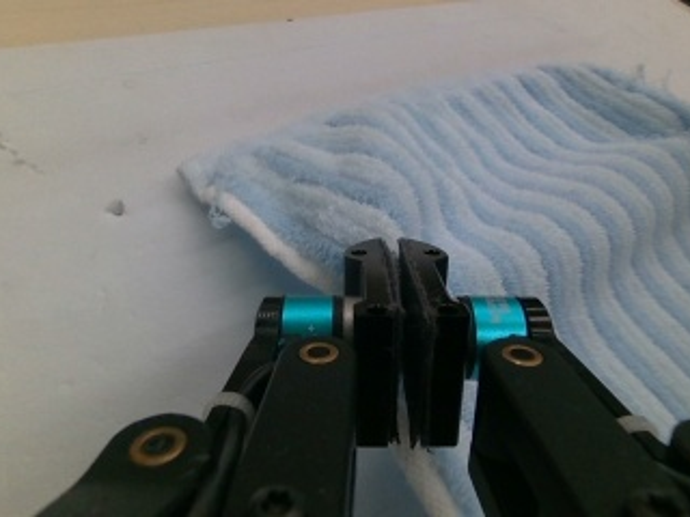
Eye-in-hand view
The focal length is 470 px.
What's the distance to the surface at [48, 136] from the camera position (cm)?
About 15.8 cm.
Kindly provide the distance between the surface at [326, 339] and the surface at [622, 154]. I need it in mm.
About 196 mm.
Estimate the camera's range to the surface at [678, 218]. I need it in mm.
About 203 mm.
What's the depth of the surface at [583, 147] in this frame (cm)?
About 21.5 cm.
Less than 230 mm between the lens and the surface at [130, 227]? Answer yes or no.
Yes.
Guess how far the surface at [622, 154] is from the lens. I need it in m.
About 0.210 m.
